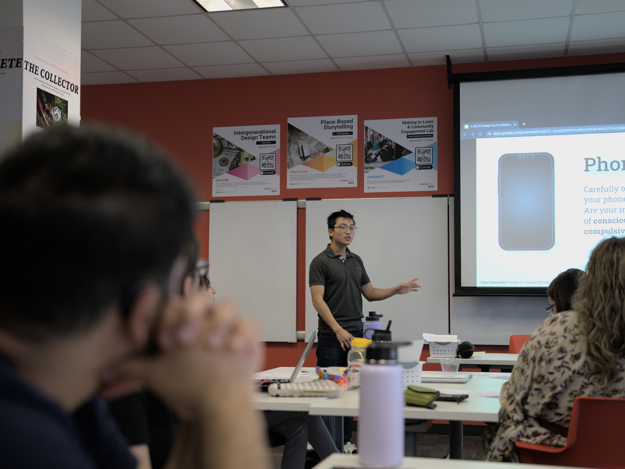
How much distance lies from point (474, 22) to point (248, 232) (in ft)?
8.24

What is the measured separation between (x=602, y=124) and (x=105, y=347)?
15.3 feet

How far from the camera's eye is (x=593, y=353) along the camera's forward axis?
1717mm

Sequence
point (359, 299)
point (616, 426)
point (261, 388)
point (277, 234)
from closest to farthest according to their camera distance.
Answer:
point (616, 426) < point (261, 388) < point (359, 299) < point (277, 234)

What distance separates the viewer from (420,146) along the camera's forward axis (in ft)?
15.9

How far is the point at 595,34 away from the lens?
418cm

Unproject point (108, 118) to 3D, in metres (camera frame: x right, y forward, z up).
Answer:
(-1.93, 5.49, 1.10)

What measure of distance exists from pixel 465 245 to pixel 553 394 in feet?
9.49

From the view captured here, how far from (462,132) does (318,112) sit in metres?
1.27

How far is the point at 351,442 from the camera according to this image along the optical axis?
415cm

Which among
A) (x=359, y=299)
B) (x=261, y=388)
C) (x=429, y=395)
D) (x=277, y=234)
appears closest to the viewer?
(x=429, y=395)

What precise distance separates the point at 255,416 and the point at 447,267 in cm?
430

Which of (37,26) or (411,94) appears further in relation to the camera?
(411,94)

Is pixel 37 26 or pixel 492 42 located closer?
pixel 37 26

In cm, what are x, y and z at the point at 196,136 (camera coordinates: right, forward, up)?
(-108, 539, 91)

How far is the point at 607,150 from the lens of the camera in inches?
172

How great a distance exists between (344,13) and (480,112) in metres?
1.41

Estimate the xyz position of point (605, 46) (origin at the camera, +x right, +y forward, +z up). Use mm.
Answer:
(2249, 4399, 1443)

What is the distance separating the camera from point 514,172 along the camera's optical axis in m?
4.55

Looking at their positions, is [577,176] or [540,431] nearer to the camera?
[540,431]

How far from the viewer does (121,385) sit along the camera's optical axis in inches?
22.7

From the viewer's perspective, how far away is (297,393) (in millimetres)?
2161

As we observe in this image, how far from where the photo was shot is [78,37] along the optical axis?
10.0ft
